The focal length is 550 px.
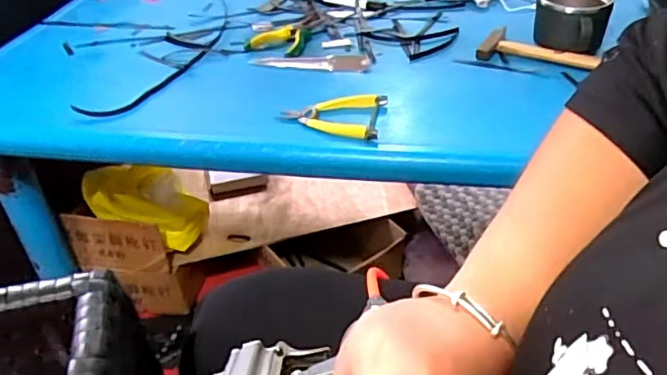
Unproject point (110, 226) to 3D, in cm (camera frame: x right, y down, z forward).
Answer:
(-38.6, 6.7, 97.6)

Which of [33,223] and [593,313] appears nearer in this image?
[593,313]

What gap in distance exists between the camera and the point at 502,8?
3.170 ft

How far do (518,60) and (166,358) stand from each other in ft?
2.67

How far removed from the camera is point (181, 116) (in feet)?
2.40

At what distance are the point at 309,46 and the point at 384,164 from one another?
329mm

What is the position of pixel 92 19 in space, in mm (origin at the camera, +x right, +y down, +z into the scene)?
(-443, -310, 1027)

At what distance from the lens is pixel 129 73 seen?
85.4 centimetres

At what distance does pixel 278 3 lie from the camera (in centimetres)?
103.5

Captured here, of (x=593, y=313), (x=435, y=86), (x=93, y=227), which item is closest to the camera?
(x=593, y=313)

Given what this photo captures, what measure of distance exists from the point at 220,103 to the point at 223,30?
0.27 metres

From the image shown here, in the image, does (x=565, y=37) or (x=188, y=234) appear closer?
(x=565, y=37)

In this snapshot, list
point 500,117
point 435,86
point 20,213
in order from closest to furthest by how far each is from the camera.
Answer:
point 500,117 → point 435,86 → point 20,213

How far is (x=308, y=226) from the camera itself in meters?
1.11

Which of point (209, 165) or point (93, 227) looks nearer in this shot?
point (209, 165)

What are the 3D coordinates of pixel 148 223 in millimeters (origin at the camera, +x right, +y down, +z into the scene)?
(-327, 64, 994)

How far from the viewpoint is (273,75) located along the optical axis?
83.2 centimetres

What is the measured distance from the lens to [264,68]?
844 millimetres

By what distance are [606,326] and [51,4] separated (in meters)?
1.14

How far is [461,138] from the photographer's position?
2.139ft

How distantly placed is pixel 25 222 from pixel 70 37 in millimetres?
322

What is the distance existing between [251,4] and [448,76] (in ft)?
1.50

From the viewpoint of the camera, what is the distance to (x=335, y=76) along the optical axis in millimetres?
814
